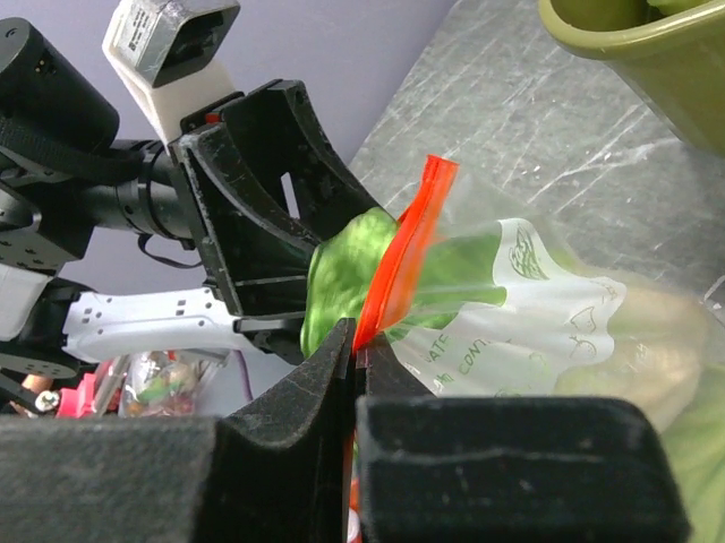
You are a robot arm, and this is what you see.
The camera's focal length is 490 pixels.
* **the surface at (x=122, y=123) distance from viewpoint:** 61cm
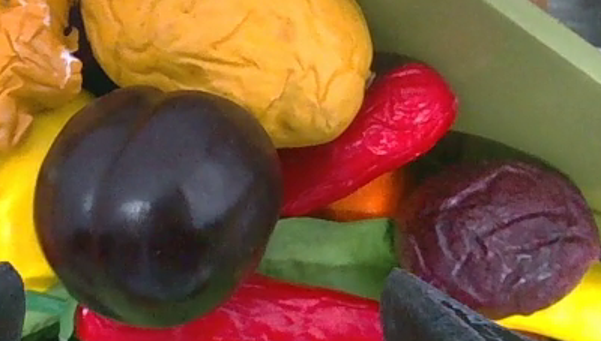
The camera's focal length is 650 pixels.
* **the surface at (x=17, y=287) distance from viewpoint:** 14cm
